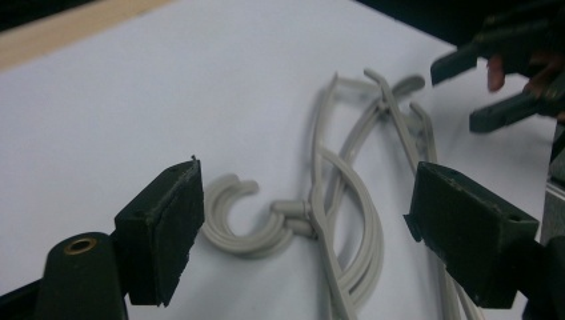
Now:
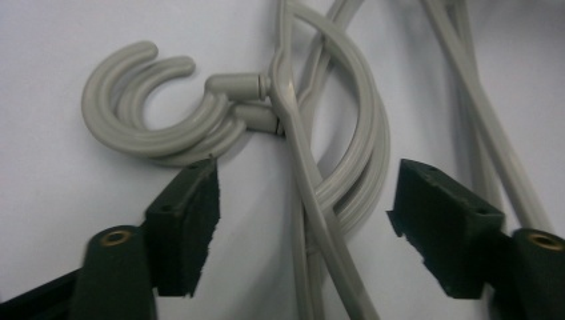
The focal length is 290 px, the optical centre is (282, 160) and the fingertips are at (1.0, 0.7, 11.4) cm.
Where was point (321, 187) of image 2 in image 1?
[341, 277]
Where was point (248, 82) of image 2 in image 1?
[297, 206]
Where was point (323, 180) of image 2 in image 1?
[342, 272]
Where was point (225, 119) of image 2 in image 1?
[281, 228]
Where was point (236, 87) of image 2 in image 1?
[289, 209]
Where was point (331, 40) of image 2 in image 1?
[346, 173]
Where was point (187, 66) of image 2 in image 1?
[253, 187]
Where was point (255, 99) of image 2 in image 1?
[300, 216]
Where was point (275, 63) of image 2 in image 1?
[312, 193]
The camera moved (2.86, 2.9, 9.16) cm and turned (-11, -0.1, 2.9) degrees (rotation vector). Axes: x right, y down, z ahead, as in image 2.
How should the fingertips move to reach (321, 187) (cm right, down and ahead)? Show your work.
Match in image 1: (341, 277)
Lens distortion: small, but the point shifts too little to triangulate reliably
Depth ≈ 12.6 cm
Right of the camera = (x − centre x) × depth / focal length = (321 − 282) × 12.6 / 290 = 1.7 cm
Down from the camera = (y − centre y) × depth / focal length = (187 − 160) × 12.6 / 290 = 1.2 cm
Offset = (right, down, depth) − fingertips = (1.7, 1.2, 12.6) − (1.0, 0.7, 11.4) = (0.7, 0.5, 1.2) cm
Between the fingers? maybe
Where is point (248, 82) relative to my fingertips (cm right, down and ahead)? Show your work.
Match in image 1: (297, 206)
Lens distortion: small
With the camera's turn undone = (297, 206) rotated by (11, 0.1, -2.9) degrees = (298, 149)
Shift in y = 149 − 82 = 67 px
Pixels from centre = 149 − 160 = -11 px
Depth = (focal length × move down − pixels from centre × move ahead) / shift = (290 × 2.9 − (-11) × 9.16) / 67 = (841 − (-100.76)) / 67 = 941.76 / 67 = 14.1 cm
Right of the camera = (x − centre x) × depth / focal length = (248 − 282) × 14.1 / 290 = -1.7 cm
Down from the camera = (y − centre y) × depth / focal length = (82 − 160) × 14.1 / 290 = -3.8 cm
Offset = (right, down, depth) − fingertips = (-1.7, -3.8, 14.1) − (1.0, 0.7, 11.4) = (-2.7, -4.5, 2.7) cm
Between the fingers? no
